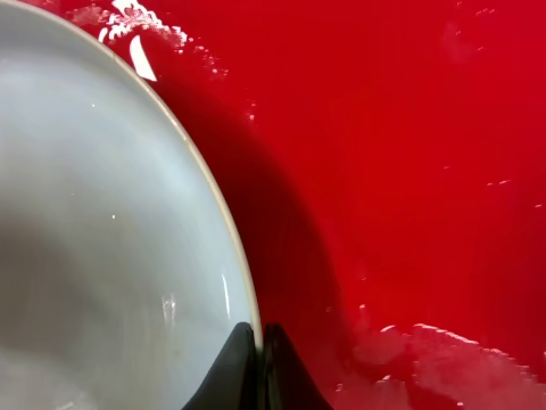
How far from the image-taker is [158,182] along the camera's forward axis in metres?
0.103

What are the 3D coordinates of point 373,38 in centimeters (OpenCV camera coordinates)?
(2.8, -4.7, 10.5)

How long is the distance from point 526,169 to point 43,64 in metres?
0.140

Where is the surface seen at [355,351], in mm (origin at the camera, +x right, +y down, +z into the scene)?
(24, 44, 111)

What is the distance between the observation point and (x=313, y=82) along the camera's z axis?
4.27 inches

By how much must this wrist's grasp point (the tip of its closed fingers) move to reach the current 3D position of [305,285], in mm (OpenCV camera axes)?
(14, -10, 17)

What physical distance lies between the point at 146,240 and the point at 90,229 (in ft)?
0.067

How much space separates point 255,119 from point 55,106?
61 millimetres

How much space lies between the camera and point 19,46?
10.6cm

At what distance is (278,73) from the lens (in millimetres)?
110

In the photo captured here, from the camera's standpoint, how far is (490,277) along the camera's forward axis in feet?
0.339

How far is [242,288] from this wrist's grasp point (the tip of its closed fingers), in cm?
1.3

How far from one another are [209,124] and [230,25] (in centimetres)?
3.1

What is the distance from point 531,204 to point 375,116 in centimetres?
4.7

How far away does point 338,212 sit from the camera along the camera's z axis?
10.9 centimetres

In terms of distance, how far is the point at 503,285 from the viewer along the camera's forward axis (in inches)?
4.05

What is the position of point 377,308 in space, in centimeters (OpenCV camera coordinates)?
(3.0, 3.0, 10.9)

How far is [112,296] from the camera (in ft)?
0.372

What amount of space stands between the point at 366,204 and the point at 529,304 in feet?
0.166

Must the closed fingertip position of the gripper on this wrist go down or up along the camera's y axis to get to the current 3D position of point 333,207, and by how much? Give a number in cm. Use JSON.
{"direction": "up", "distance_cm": 3.4}

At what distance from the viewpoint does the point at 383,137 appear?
4.18 inches

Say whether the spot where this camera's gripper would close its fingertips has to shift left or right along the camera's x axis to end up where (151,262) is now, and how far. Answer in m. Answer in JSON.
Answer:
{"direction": "left", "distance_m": 0.032}
